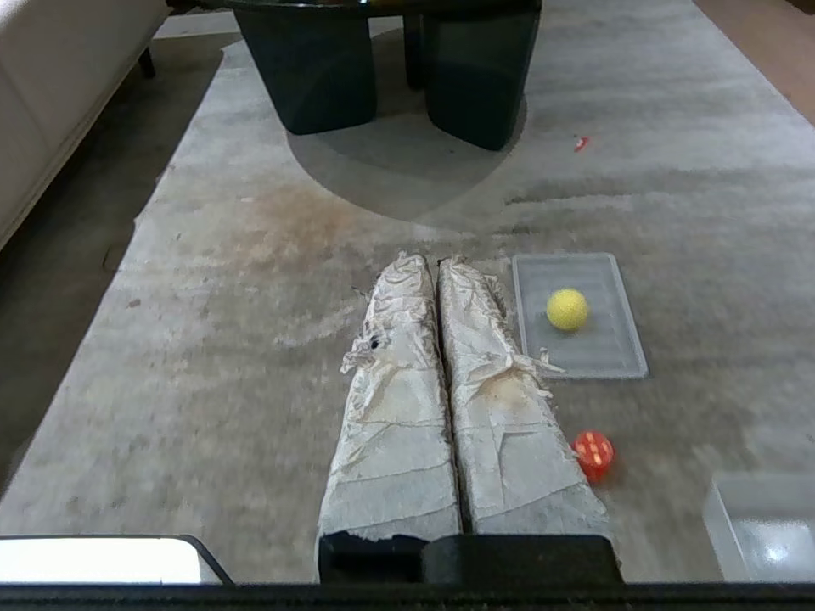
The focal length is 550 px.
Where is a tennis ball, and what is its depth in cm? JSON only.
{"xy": [567, 310], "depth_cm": 86.1}
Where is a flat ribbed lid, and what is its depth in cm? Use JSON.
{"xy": [609, 357], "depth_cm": 85.8}
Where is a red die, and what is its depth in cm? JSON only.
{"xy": [592, 451], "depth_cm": 70.6}
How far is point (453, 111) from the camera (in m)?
1.266
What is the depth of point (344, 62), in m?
1.248
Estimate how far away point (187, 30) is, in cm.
192.4
